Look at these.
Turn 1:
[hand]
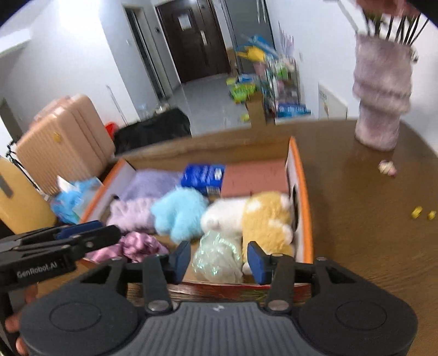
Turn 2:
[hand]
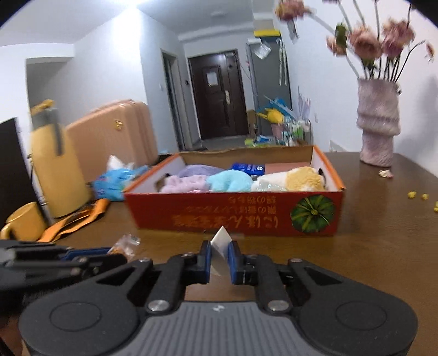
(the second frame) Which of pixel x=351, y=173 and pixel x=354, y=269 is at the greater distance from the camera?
My answer is pixel x=351, y=173.
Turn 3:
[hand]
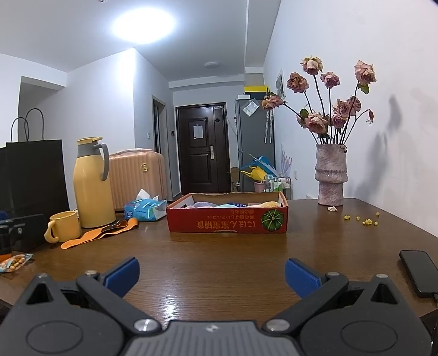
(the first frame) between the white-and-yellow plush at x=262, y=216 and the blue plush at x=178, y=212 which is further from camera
My answer is the blue plush.
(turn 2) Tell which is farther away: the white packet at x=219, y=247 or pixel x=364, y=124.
Pixel x=364, y=124 is the farther one.
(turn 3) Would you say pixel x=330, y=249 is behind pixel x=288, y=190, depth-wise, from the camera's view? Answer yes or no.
no
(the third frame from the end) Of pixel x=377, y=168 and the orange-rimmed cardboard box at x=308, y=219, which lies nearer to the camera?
The orange-rimmed cardboard box at x=308, y=219.
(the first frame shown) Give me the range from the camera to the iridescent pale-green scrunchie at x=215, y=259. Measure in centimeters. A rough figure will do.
Its depth is about 20 cm.
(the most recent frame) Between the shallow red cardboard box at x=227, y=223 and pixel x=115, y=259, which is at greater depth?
Probably the shallow red cardboard box at x=227, y=223.
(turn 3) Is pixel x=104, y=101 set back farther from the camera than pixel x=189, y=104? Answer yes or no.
no
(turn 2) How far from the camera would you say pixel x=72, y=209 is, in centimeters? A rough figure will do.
About 44 cm.
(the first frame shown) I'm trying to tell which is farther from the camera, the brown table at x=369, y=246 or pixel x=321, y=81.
Pixel x=321, y=81 is further away.
